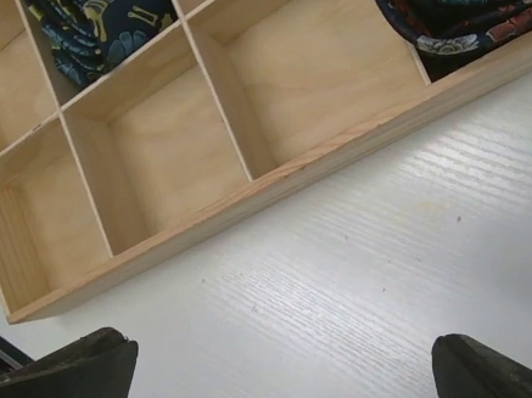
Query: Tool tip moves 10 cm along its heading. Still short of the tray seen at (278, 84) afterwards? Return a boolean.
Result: true
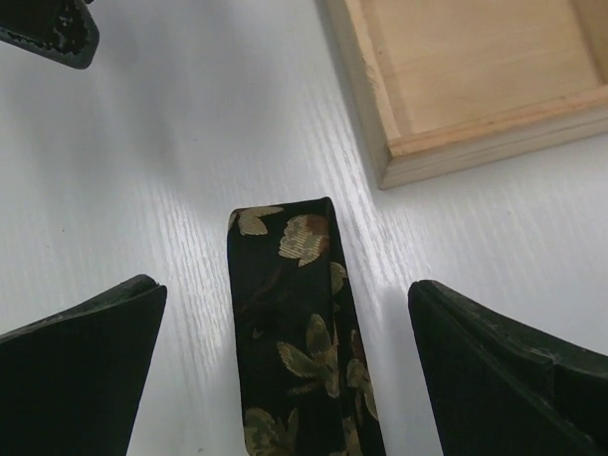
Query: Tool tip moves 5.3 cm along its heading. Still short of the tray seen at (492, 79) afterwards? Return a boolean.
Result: true
